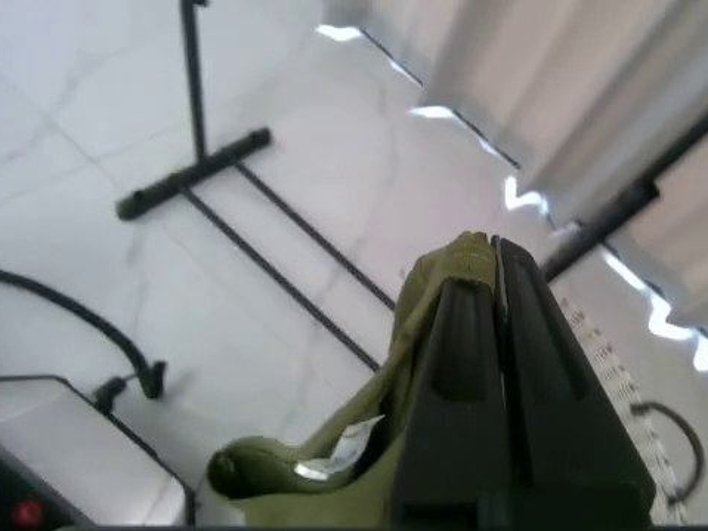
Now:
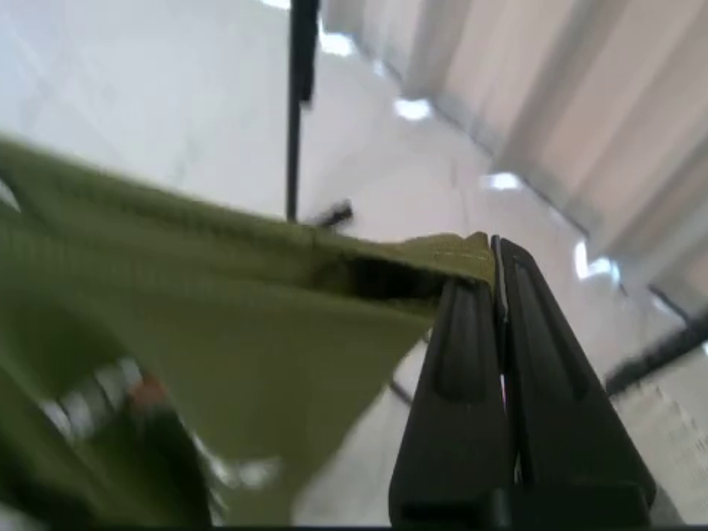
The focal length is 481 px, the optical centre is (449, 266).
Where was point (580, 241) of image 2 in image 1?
[511, 175]
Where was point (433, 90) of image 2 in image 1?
[360, 13]
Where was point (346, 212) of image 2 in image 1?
[265, 140]
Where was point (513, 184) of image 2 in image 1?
[443, 114]
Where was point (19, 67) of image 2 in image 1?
out of view
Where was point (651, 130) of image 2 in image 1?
[576, 57]
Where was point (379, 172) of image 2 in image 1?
[300, 98]
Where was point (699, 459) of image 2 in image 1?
[601, 364]
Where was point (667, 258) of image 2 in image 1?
[590, 188]
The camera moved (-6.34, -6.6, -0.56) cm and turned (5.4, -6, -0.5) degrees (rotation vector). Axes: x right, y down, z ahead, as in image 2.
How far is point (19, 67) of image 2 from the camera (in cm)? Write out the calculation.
Match in image 1: out of view, so can't triangulate
Depth: about 128.6 cm
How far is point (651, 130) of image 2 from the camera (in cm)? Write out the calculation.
Match in image 1: (576, 57)
Lens distortion: small
Without the rotation = (576, 57) rotated by (-5.4, 6, 0.5) degrees = (628, 104)
Parallax in y = 104 - 130 = -26 px
Pixels from centre = 104 - 266 = -162 px
Depth = (focal length * move down - pixels from centre * move ahead) / parallax = (481 * (-6.6) - (-162) * (-0.56)) / (-26) = (-3174.6 - 90.72) / (-26) = -3265.32 / (-26) = 125.6 cm
